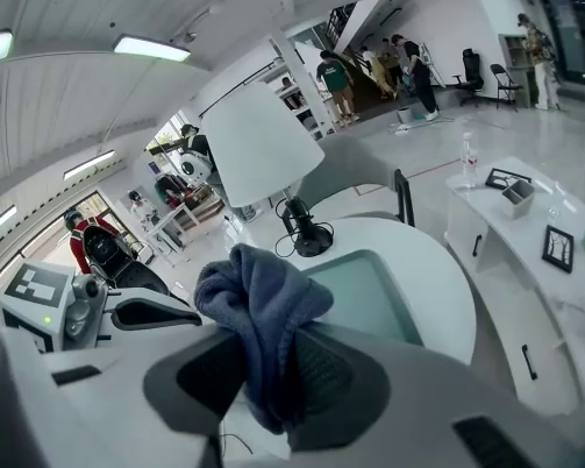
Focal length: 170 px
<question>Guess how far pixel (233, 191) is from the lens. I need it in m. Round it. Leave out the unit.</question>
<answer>0.29</answer>
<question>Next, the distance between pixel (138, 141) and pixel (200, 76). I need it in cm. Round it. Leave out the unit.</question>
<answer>202</answer>
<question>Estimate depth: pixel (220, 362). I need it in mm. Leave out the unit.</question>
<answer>67</answer>
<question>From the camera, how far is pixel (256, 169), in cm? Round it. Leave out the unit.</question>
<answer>25</answer>
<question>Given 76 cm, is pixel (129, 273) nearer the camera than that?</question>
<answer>No</answer>
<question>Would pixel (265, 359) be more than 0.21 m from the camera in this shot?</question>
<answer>No</answer>
